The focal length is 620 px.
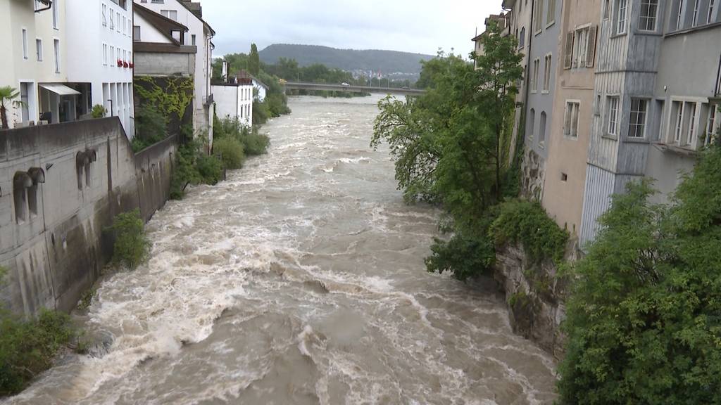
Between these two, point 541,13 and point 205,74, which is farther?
point 205,74

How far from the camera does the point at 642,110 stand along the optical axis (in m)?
13.4

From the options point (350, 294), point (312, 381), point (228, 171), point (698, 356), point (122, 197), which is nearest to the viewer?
point (698, 356)

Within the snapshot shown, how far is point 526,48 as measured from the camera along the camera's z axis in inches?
994

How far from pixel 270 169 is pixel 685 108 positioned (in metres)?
33.1

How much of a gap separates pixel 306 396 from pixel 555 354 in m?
6.14

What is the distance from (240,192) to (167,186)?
432 centimetres

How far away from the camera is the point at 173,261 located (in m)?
22.1

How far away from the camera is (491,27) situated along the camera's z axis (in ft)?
81.7

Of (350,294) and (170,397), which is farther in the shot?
(350,294)

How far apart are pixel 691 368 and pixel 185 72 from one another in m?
34.1

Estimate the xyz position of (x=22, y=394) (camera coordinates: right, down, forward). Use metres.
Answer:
(-7.07, 4.01, 13.00)

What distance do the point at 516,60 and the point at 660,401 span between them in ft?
59.2

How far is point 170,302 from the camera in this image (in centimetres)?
1838

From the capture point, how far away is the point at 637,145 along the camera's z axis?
43.7 ft

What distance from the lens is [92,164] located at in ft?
68.2

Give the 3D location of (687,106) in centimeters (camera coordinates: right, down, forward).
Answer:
(637, -187, 1212)

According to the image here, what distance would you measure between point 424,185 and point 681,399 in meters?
22.9

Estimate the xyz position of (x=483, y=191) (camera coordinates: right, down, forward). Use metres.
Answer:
(4.73, -0.42, 23.94)

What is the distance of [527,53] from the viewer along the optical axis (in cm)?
2477

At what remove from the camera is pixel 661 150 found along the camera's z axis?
501 inches

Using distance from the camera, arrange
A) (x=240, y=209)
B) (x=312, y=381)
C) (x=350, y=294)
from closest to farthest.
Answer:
(x=312, y=381)
(x=350, y=294)
(x=240, y=209)

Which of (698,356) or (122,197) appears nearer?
(698,356)
